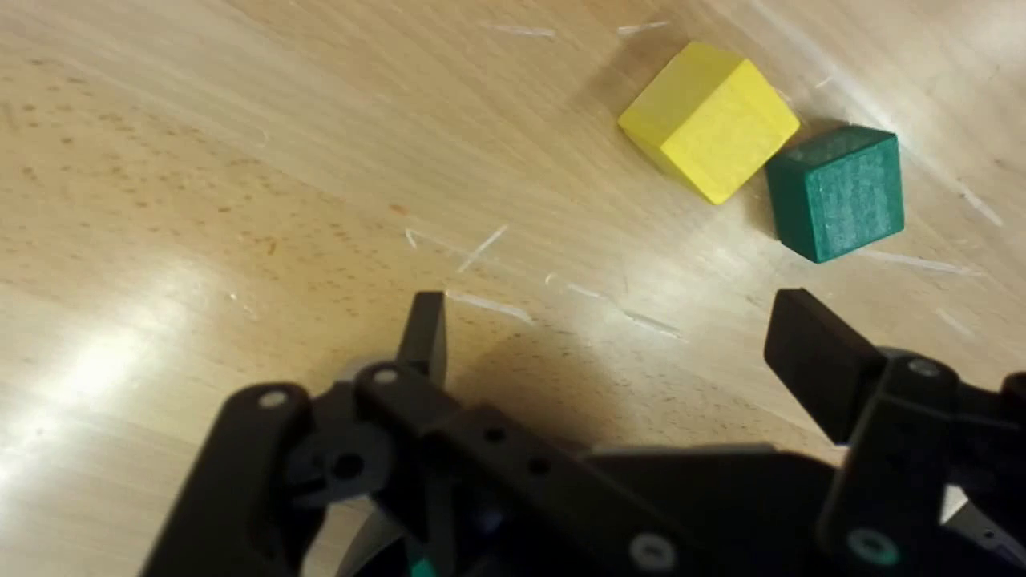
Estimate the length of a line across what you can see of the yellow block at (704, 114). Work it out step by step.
True size: about 5.1 cm
Endpoints: (662, 71), (758, 168)
Apparent size = sqrt((758 - 662)^2 + (168 - 71)^2) = 136 px
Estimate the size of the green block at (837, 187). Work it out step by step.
True size: about 4.7 cm
Endpoints: (817, 136), (861, 246)
Apparent size = sqrt((861 - 817)^2 + (246 - 136)^2) = 118 px
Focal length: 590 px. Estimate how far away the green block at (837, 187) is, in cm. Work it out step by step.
Distance = focal length * true size / apparent size = 590 * 4.7 / 118 = 23.5 cm
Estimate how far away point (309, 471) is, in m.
0.108
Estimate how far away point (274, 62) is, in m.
0.203
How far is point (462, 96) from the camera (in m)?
0.216
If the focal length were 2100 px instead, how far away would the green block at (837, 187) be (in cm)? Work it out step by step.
Distance = focal length * true size / apparent size = 2100 * 4.7 / 118 = 83.6 cm
